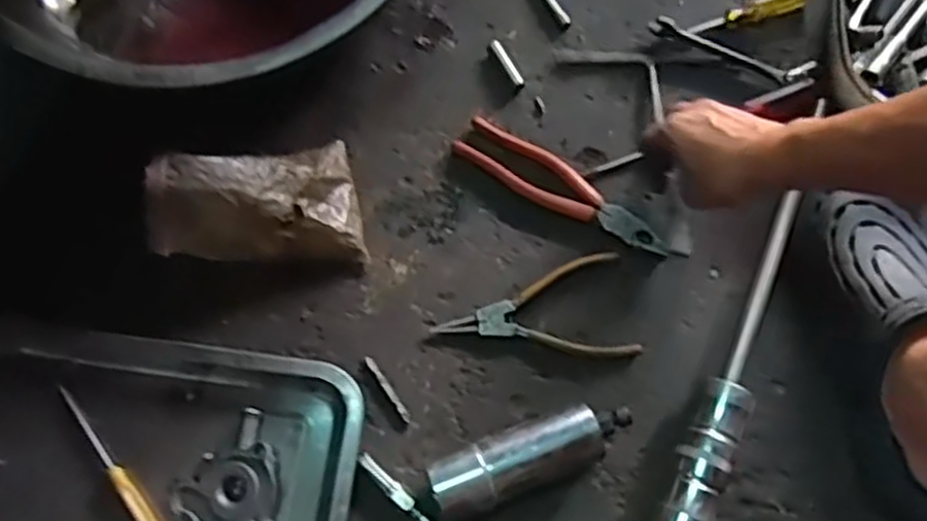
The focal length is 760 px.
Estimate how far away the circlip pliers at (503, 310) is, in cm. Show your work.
Edges: (429, 330), (642, 350)
Physical span across the view: about 17.8 cm
Apparent span = sqrt((642 - 429)^2 + (350 - 330)^2) = 214 px
Depth = focal length * physical span / apparent span = 760 * 17.8 / 214 = 63.2 cm
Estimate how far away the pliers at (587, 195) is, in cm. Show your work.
Edges: (471, 128), (689, 249)
Physical span across the view: about 21.9 cm
Apparent span = sqrt((689 - 471)^2 + (249 - 128)^2) = 249 px
Depth = focal length * physical span / apparent span = 760 * 21.9 / 249 = 66.8 cm
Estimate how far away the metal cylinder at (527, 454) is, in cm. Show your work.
Edges: (421, 503), (631, 413)
Physical span across the view: about 17.5 cm
Apparent span = sqrt((631 - 421)^2 + (503 - 413)^2) = 228 px
Depth = focal length * physical span / apparent span = 760 * 17.5 / 228 = 58.3 cm
